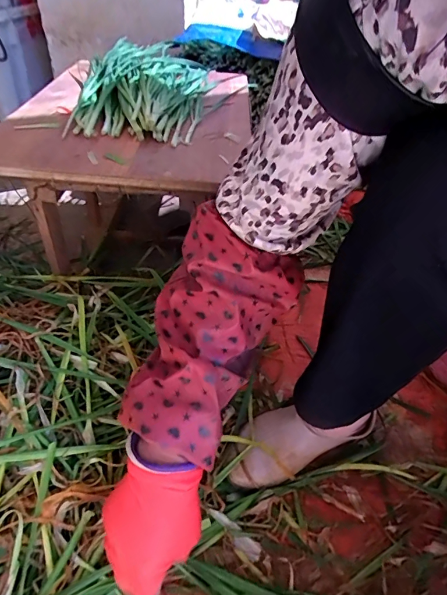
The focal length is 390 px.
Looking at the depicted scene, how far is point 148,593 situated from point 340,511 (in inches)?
10.12

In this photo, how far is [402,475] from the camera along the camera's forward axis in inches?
20.21

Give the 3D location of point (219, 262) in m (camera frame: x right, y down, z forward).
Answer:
(-0.004, -0.031, 0.337)

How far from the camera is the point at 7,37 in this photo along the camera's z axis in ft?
3.140

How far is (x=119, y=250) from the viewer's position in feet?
2.555

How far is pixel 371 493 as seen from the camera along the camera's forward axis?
0.498m

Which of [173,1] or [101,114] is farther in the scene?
[173,1]

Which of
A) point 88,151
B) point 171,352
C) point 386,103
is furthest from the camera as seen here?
point 88,151

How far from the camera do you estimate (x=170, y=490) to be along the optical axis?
312mm

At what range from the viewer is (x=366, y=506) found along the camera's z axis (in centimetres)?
48.6

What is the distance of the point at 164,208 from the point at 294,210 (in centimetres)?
62.1

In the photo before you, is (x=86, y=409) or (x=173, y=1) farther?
(x=173, y=1)

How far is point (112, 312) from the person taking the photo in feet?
2.022

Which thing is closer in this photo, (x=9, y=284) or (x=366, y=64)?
(x=366, y=64)

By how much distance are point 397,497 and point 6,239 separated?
872 millimetres

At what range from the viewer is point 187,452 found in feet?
1.028

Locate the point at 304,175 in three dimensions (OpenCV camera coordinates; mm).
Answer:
(59, -89, 284)

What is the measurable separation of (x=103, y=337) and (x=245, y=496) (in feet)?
0.932

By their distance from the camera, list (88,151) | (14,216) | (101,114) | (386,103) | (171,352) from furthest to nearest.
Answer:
1. (14,216)
2. (101,114)
3. (88,151)
4. (171,352)
5. (386,103)

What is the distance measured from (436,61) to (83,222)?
0.884 metres

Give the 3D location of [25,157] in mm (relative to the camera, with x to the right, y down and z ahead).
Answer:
(-252, -178, 495)

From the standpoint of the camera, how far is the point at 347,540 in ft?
1.519

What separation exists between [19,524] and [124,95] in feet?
1.944
